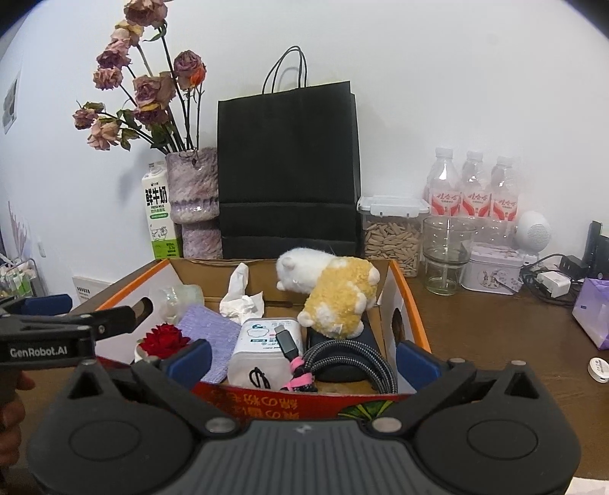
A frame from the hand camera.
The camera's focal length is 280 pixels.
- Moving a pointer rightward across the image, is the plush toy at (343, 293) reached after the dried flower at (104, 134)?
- yes
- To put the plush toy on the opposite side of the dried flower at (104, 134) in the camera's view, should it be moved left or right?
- left
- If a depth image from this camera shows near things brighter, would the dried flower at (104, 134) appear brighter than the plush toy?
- no
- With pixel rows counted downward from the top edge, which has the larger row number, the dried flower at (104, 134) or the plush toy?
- the plush toy
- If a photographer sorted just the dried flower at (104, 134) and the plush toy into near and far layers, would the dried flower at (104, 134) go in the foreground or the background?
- the background
